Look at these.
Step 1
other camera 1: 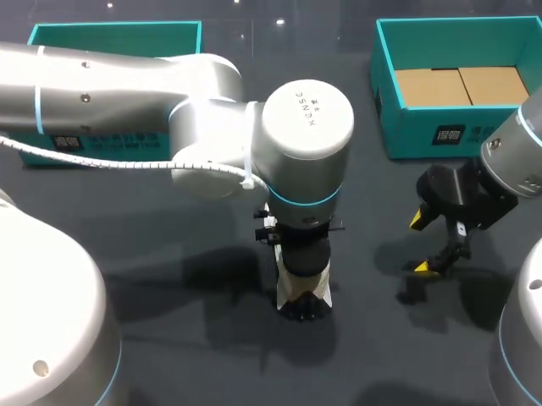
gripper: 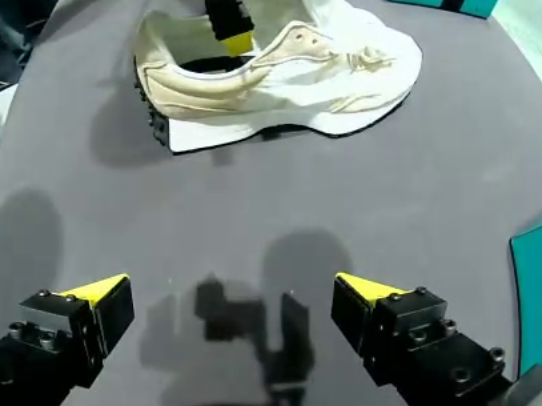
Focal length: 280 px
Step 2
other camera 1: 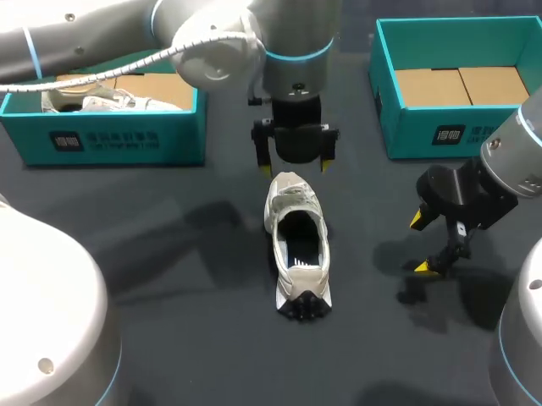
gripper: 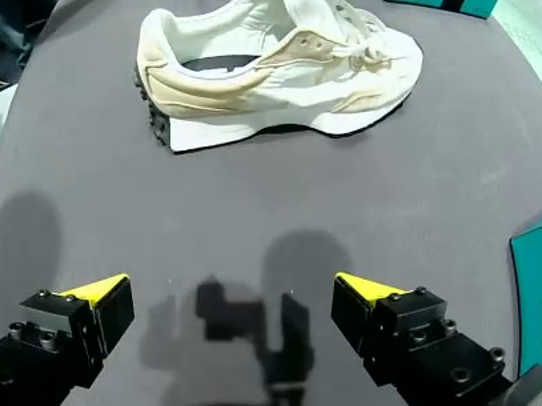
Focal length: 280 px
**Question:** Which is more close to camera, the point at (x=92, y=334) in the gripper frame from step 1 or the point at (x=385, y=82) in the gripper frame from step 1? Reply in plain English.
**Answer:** Closer: the point at (x=92, y=334) in the gripper frame from step 1

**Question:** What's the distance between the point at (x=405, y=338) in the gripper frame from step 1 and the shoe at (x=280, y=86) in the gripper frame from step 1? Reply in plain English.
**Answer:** approx 7.1 in

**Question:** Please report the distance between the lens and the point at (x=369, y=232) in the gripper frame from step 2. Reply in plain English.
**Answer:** I'd say 9.4 in.

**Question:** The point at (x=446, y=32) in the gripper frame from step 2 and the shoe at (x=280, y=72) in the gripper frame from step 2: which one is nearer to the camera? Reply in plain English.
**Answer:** The shoe at (x=280, y=72) in the gripper frame from step 2 is in front.

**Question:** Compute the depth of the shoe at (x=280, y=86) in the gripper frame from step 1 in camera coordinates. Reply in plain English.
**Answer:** The shoe at (x=280, y=86) in the gripper frame from step 1 sits about 7.7 in away.

